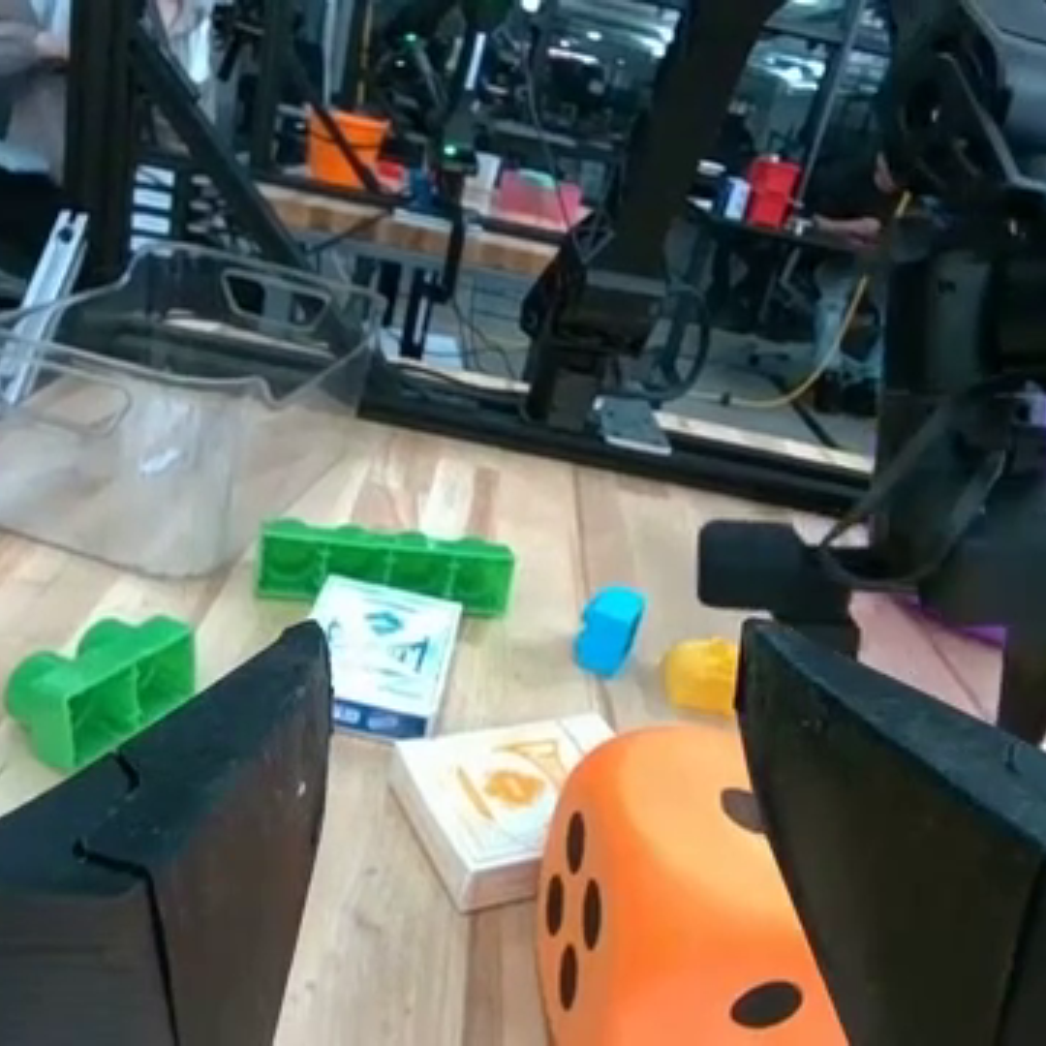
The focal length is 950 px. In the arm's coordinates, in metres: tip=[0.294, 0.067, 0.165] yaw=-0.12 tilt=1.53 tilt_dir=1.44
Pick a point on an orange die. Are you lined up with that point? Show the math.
Orange die: at (678, 969)
Going straight down, the gripper lands: below the image
Error right in the image ≈ 0.061 m
Error up in the image ≈ 0.073 m
Image right, in the arm's axes = (cos(yaw), sin(yaw)) = (cos(-0.12), sin(-0.12)) = (0.993, -0.120)
Image up, in the arm's axes = (-sin(yaw), cos(yaw)) = (0.120, 0.993)
Move = error right * image right + error up * image up = 0.061 * (0.993, -0.120) + 0.073 * (0.120, 0.993) = (0.069, 0.065) m
Target = tip + move = (0.294, 0.067) + (0.069, 0.065) = (0.363, 0.132) m
Length of the move = sqrt(0.069^2 + 0.065^2) = 0.095 m
Lined up (within 0.02 m)? 0.095 >= 0.02, so no
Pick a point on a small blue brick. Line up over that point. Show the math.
Small blue brick: at (614, 611)
Going straight down, the gripper lands: below the image
Error right in the image ≈ 0.085 m
Error up in the image ≈ 0.303 m
Image right, in the arm's axes = (cos(yaw), sin(yaw)) = (cos(-0.12), sin(-0.12)) = (0.993, -0.120)
Image up, in the arm's axes = (-sin(yaw), cos(yaw)) = (0.120, 0.993)
Move = error right * image right + error up * image up = 0.085 * (0.993, -0.120) + 0.303 * (0.120, 0.993) = (0.121, 0.291) m
Target = tip + move = (0.294, 0.067) + (0.121, 0.291) = (0.415, 0.358) m
Length of the move = sqrt(0.121^2 + 0.291^2) = 0.315 m
Lined up before the move (within 0.02 m)? 0.315 >= 0.02, so no
